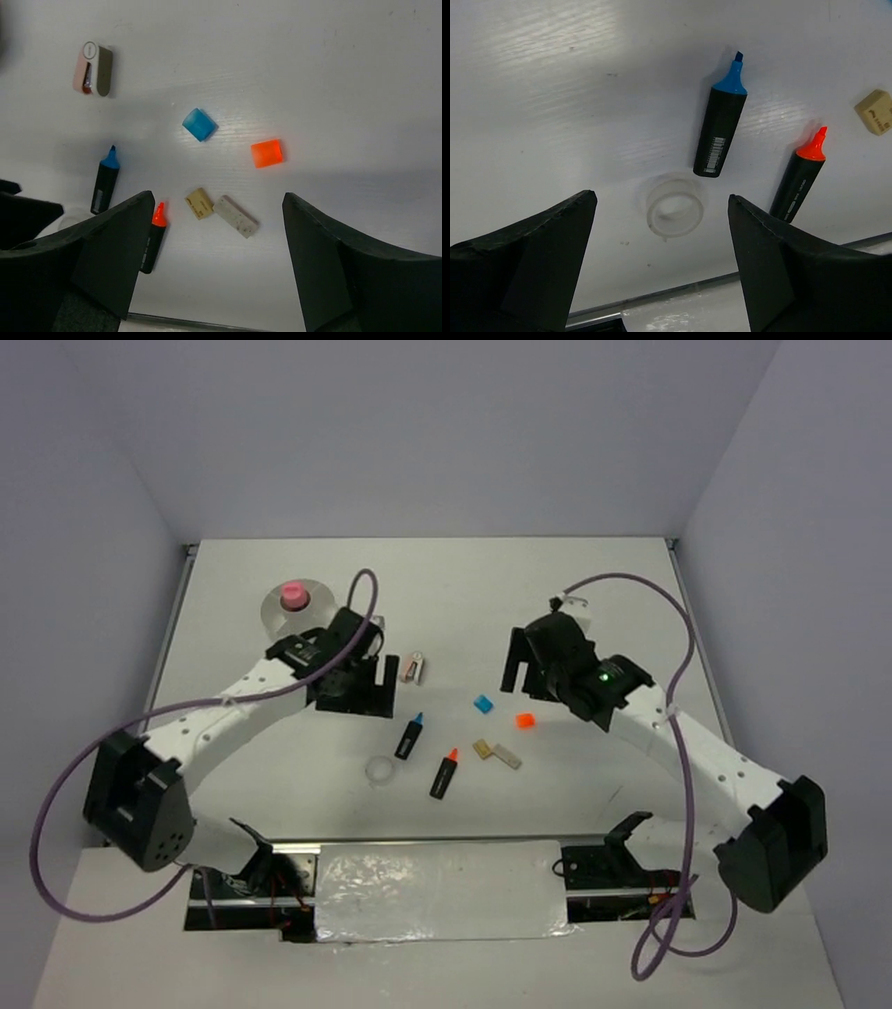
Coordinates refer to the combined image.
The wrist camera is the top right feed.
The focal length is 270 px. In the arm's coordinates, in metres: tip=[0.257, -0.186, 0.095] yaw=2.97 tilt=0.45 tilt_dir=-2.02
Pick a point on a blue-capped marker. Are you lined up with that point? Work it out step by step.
Blue-capped marker: at (719, 127)
Spot straight below the gripper: (650, 145)
Gap right in the picture ≈ 0.051 m
Gap up in the picture ≈ 0.019 m
Picture right, in the arm's axes = (cos(yaw), sin(yaw)) = (cos(2.97), sin(2.97)) = (-0.985, 0.171)
Picture up, in the arm's axes = (-sin(yaw), cos(yaw)) = (-0.171, -0.985)
Move = gap right · picture right + gap up · picture up = 0.051 · (-0.985, 0.171) + 0.019 · (-0.171, -0.985) = (-0.053, -0.010) m
Target = tip + move = (0.257, -0.186) + (-0.053, -0.010) = (0.204, -0.196) m
Distance to move = √((-0.053)² + (-0.010)²) = 0.054 m
Lined up (within 0.02 m)? 0.054 ≥ 0.02, so no
